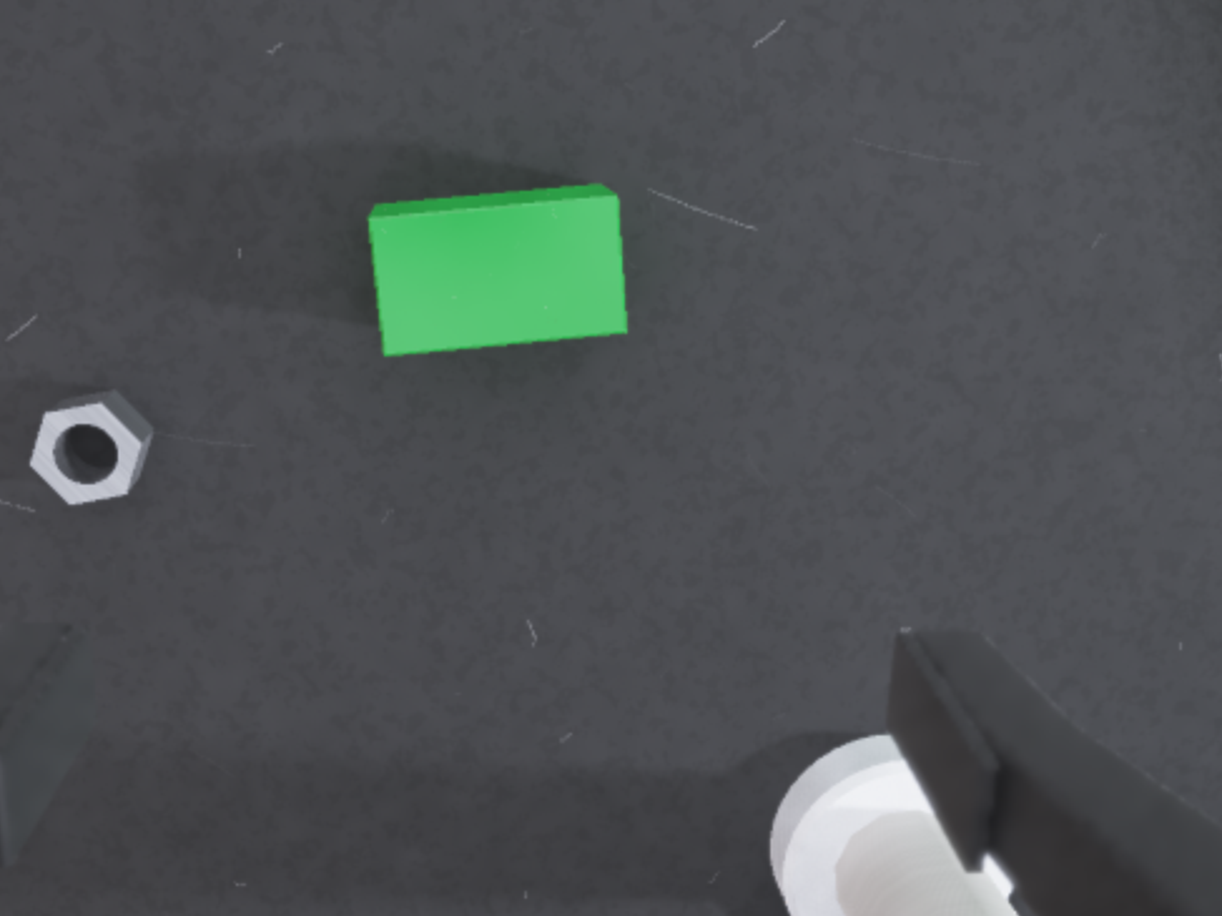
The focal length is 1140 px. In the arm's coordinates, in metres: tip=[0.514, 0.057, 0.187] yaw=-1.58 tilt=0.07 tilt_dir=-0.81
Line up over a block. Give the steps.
Block: at (498, 269)
Spot straight below the gripper: (463, 276)
Gap right in the image ≈ 0.010 m
Gap up in the image ≈ 0.002 m
Image right, in the arm's axes = (cos(yaw), sin(yaw)) = (cos(-1.58), sin(-1.58)) = (-0.009, -1.000)
Image up, in the arm's axes = (-sin(yaw), cos(yaw)) = (1.000, -0.009)
Move = gap right × image right + gap up × image up = 0.010 × (-0.009, -1.000) + 0.002 × (1.000, -0.009) = (0.002, -0.010) m
Goal = tip + move = (0.514, 0.057) + (0.002, -0.010) = (0.516, 0.047) m
Length of the move = √(0.002² + (-0.010)²) = 0.010 m
Lined up to begin with (within 0.02 m)? 0.010 < 0.02, so yes
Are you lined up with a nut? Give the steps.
Nut: at (71, 468)
Spot straight below the gripper: (463, 276)
Gap right in the image ≈ -0.131 m
Gap up in the image ≈ -0.071 m
Image right, in the arm's axes = (cos(yaw), sin(yaw)) = (cos(-1.58), sin(-1.58)) = (-0.009, -1.000)
Image up, in the arm's axes = (-sin(yaw), cos(yaw)) = (1.000, -0.009)
Move = gap right × image right + gap up × image up = -0.131 × (-0.009, -1.000) + (-0.071) × (1.000, -0.009) = (-0.070, 0.132) m
Goal = tip + move = (0.514, 0.057) + (-0.070, 0.132) = (0.444, 0.189) m
Length of the move = √((-0.070)² + 0.132²) = 0.149 m
Lined up (within 0.02 m)? 0.149 ≥ 0.02, so no
